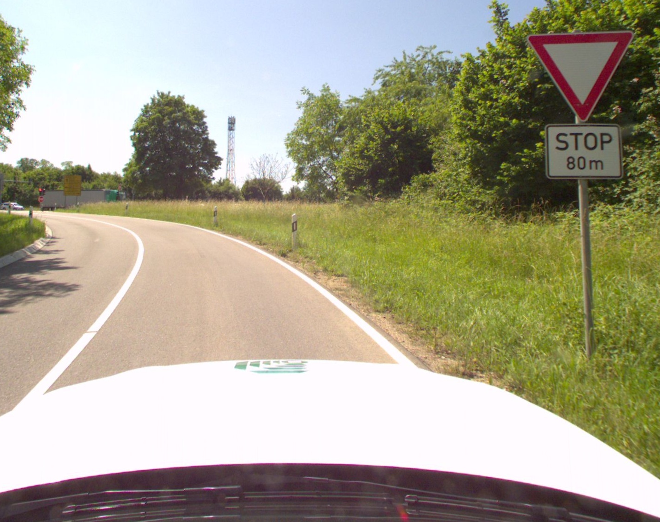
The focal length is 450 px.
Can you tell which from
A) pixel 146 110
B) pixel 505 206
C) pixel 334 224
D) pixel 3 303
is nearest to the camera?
pixel 3 303

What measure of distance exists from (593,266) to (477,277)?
1.61m

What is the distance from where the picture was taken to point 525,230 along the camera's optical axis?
938 cm

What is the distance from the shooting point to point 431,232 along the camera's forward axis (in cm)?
1211

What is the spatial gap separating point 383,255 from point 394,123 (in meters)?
12.0

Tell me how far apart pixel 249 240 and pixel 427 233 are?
6.60 meters

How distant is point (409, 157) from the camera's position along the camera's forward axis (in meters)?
21.7

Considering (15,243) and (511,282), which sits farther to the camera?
(15,243)

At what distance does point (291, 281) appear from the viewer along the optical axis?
7.80 meters

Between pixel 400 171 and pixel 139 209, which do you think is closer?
pixel 400 171

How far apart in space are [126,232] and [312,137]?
46.1ft

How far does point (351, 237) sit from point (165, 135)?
44.4m

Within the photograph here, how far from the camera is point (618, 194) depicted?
1041 cm

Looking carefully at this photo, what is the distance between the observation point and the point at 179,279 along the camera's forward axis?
786 cm

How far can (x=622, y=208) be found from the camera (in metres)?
9.20

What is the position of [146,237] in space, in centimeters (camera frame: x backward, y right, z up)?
(-1551, -662, 78)

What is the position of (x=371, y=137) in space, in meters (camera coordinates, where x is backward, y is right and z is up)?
(-21.41, 1.89, 5.79)

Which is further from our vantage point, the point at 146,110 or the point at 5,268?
the point at 146,110

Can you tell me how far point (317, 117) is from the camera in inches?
1138

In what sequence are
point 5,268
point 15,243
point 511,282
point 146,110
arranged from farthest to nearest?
1. point 146,110
2. point 15,243
3. point 5,268
4. point 511,282

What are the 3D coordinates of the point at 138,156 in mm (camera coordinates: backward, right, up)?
(-50332, -22990, 12094)

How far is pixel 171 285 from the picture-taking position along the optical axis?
7.30 m

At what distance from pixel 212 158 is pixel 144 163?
28.6 ft
